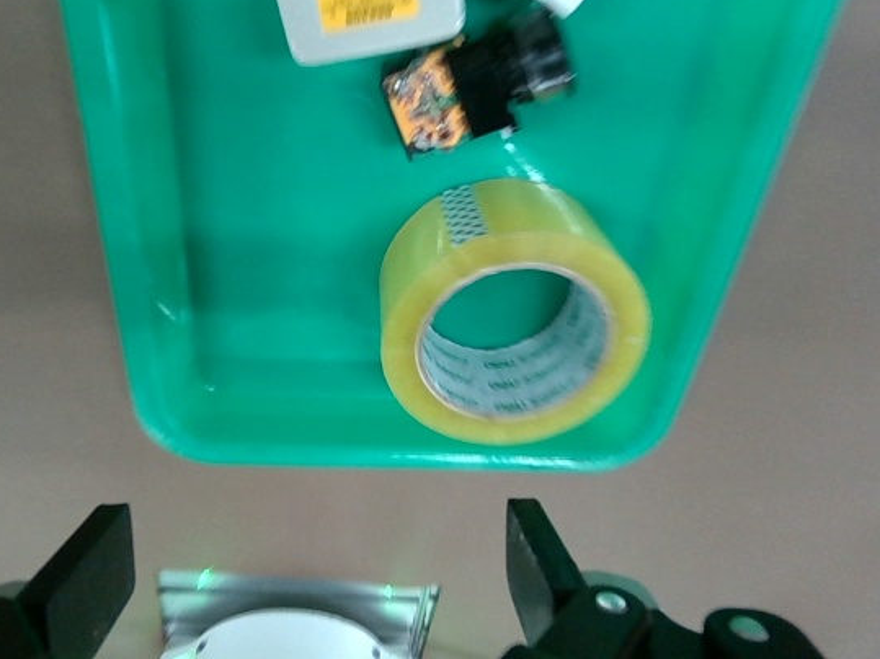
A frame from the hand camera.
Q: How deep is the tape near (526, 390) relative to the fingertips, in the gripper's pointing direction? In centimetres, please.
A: I'd say 13.0 centimetres.
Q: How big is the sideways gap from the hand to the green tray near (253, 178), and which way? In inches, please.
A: Probably 1.4 inches to the left.
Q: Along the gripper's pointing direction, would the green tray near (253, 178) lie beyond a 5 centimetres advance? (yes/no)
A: Yes
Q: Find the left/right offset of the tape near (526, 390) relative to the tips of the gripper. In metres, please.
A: Just about 0.086 metres to the right.
